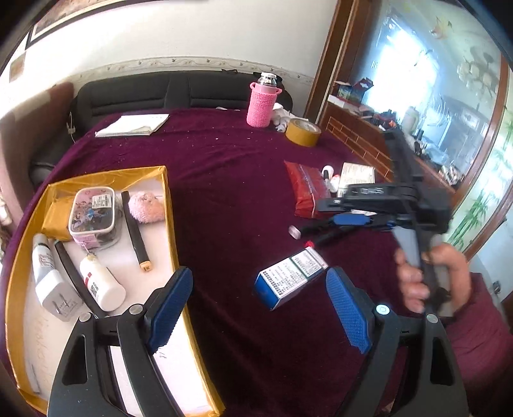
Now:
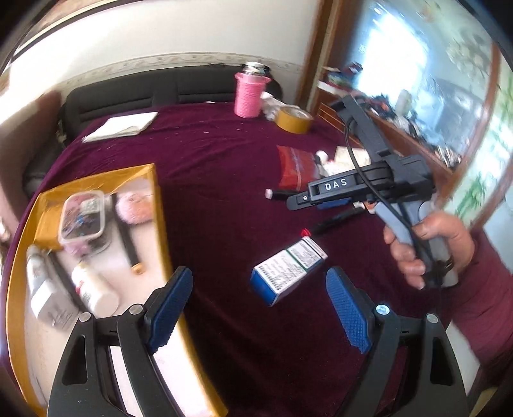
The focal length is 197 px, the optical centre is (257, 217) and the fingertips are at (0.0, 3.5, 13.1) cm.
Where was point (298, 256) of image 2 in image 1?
[301, 264]
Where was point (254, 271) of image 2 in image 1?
[258, 276]
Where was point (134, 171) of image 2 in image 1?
[147, 171]
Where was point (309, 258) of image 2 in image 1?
[310, 267]
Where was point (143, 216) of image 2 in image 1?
[155, 216]
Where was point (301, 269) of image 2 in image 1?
[303, 277]
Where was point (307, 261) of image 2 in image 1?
[309, 270]
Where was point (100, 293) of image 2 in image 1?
[107, 287]
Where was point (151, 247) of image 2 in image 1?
[161, 247]
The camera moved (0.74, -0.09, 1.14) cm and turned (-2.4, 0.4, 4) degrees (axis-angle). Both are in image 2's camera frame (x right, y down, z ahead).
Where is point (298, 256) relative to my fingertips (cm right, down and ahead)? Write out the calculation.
Same point in image 1: (301, 264)
Lens distortion: small
Corrected for the turn = (301, 264) rotated by (2.4, -0.4, -4) degrees = (302, 252)
Parallax in x = 302 − 298 = 4 px, too small to triangulate
Estimated depth ≈ 19.8 cm
Right of the camera ≈ 4.3 cm
Down from the camera ≈ 4.0 cm
From the fingertips = (right, down, depth) − fingertips = (4.3, 4.0, 19.8) − (0.0, 3.5, 13.1) = (4.3, 0.5, 6.7) cm
Would closing now pinch that exact spot? no
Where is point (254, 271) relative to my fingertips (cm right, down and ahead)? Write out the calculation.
Same point in image 1: (258, 276)
Lens distortion: small
Corrected for the turn = (258, 276) rotated by (2.4, -0.4, -4) degrees = (260, 267)
Parallax in x = 260 − 254 = 6 px, too small to triangulate
Estimated depth ≈ 18.4 cm
Right of the camera ≈ -0.3 cm
Down from the camera ≈ 5.2 cm
From the fingertips = (right, down, depth) − fingertips = (-0.3, 5.2, 18.4) − (0.0, 3.5, 13.1) = (-0.3, 1.7, 5.3) cm
Would closing now pinch that exact spot? no
